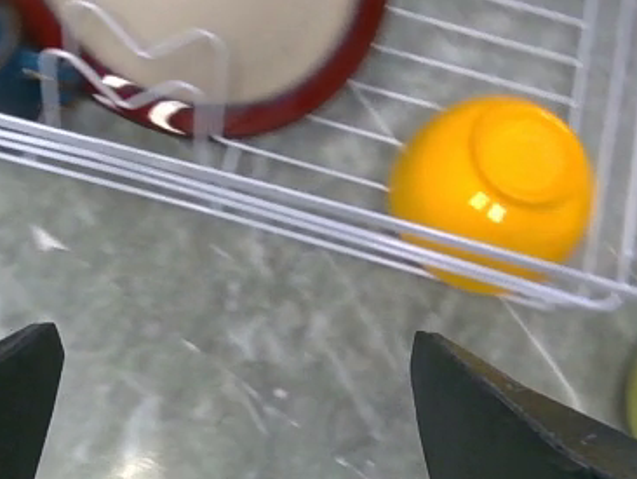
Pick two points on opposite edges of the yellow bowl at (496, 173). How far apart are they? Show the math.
True size ≈ 9.4 cm
Opposite edges: (408, 144), (591, 196)
Size in pixels = √((591 - 408)² + (196 - 144)²) = 190 px
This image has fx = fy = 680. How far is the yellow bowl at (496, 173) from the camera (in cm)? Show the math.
Depth = focal length × true size / size in pixels = 680 × 9.4 / 190 = 33.6 cm
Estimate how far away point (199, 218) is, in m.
0.403
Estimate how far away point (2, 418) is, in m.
0.117
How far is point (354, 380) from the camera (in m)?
0.381
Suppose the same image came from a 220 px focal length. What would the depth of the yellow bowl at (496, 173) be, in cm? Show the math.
Depth = focal length × true size / size in pixels = 220 × 9.4 / 190 = 10.9 cm
